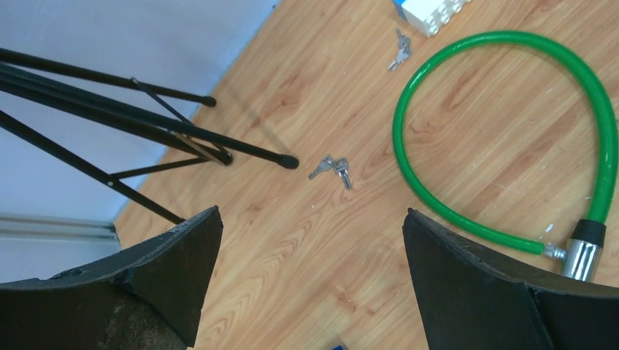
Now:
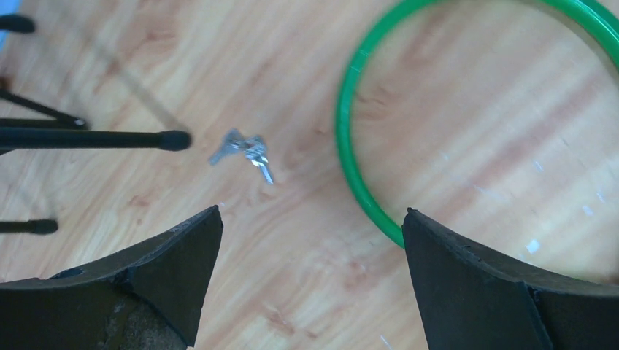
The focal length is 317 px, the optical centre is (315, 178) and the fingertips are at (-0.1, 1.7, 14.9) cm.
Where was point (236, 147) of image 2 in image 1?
[329, 165]
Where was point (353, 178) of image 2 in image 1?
[411, 178]
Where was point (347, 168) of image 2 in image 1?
[405, 172]
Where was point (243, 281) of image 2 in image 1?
[320, 265]
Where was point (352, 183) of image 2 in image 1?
[410, 183]
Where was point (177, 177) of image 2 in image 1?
[285, 189]
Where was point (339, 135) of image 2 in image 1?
[396, 151]
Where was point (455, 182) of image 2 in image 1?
[483, 182]
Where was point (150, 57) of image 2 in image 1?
[280, 115]
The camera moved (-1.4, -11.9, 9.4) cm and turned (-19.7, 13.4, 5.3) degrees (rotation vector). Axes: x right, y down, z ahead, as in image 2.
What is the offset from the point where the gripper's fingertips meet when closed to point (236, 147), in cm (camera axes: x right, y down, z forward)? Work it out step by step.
In image 1: (329, 165)
Lens distortion: small
Corrected for the turn = (329, 165) rotated by (19.7, -13.4, -5.3) degrees = (245, 50)
Disparity in y = 50 - 147 = -97 px
Pixels from centre = 50 - 178 = -128 px
Depth = (focal length * move down - pixels from centre * move ahead) / disparity = (317 * (-11.9) - (-128) * 9.4) / (-97) = (-3772.3 - (-1203.2)) / (-97) = -2569.1 / (-97) = 26.5 cm
Right of the camera = (x - centre x) * depth / focal length = (236 - 315) * 26.5 / 317 = -6.6 cm
Down from the camera = (y - centre y) * depth / focal length = (147 - 178) * 26.5 / 317 = -2.6 cm
Offset = (right, down, depth) - fingertips = (-6.6, -2.6, 26.5) - (-0.1, 1.7, 14.9) = (-6.5, -4.3, 11.6) cm
If I closed now, would that point be between the fingertips? no
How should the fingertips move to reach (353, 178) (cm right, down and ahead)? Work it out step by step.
In image 1: (411, 178)
Lens distortion: small
Corrected for the turn = (411, 178) rotated by (19.7, -13.4, -5.3) degrees = (331, 61)
Disparity in y = 61 - 178 = -117 px
Pixels from centre = 61 - 178 = -117 px
Depth = (focal length * move down - pixels from centre * move ahead) / disparity = (317 * (-11.9) - (-117) * 9.4) / (-117) = (-3772.3 - (-1099.8)) / (-117) = -2672.5 / (-117) = 22.8 cm
Right of the camera = (x - centre x) * depth / focal length = (353 - 315) * 22.8 / 317 = 2.7 cm
Down from the camera = (y - centre y) * depth / focal length = (178 - 178) * 22.8 / 317 = 0.0 cm
Offset = (right, down, depth) - fingertips = (2.7, 0.0, 22.8) - (-0.1, 1.7, 14.9) = (2.8, -1.7, 7.9) cm
If I closed now, would that point be between the fingertips? no
